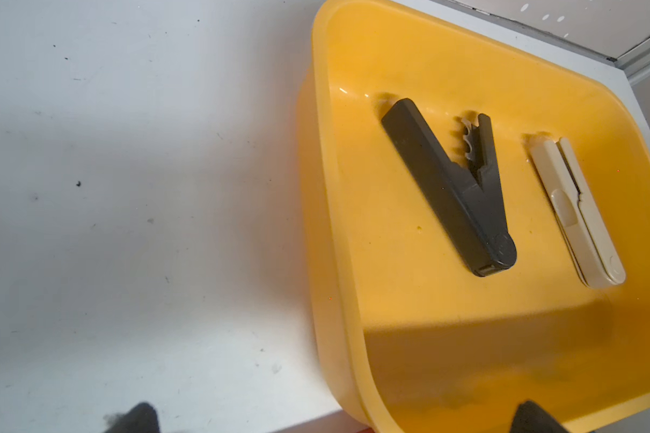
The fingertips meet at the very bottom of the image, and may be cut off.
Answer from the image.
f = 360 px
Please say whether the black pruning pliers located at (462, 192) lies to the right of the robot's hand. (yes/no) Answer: Yes
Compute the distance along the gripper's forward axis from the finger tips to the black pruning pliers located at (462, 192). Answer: 18.0 centimetres
